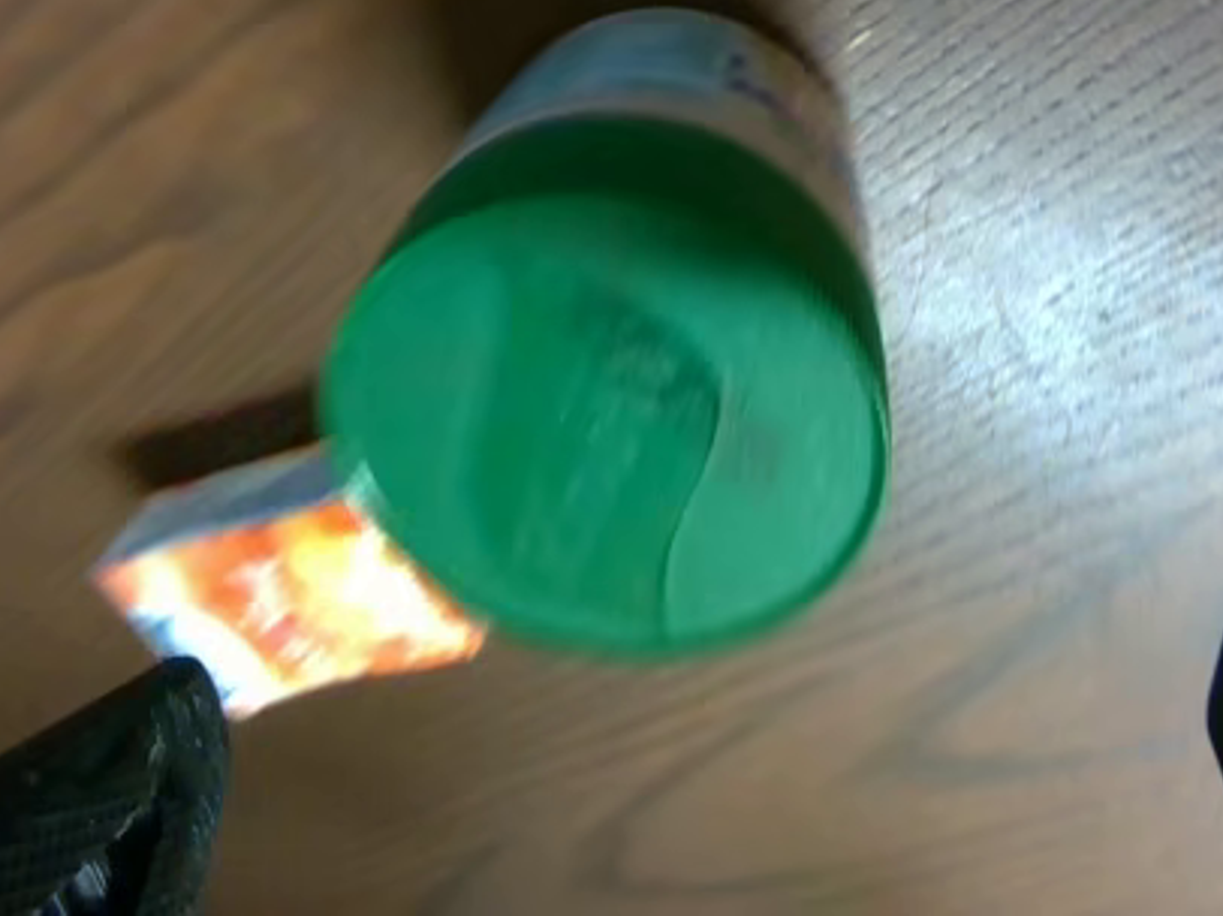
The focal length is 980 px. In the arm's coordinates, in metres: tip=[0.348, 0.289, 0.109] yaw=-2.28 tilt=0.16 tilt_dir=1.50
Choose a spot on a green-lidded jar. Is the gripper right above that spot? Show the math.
Green-lidded jar: pixel (606, 423)
Going straight down, the gripper lands at: (724, 549)
Gap right in the image ≈ -0.014 m
Gap up in the image ≈ 0.017 m
Image right, in the arm's axes = (cos(yaw), sin(yaw)) = (cos(-2.28), sin(-2.28)) = (-0.651, -0.759)
Image up, in the arm's axes = (-sin(yaw), cos(yaw)) = (0.759, -0.651)
Move = gap right × image right + gap up × image up = -0.014 × (-0.651, -0.759) + 0.017 × (0.759, -0.651) = (0.022, 0.000) m
Goal = tip + move = (0.348, 0.289) + (0.022, 0.000) = (0.370, 0.289) m
Length of the move = √(0.022² + 0.000²) = 0.022 m
Lined up (within 0.02 m)? 0.022 ≥ 0.02, so no
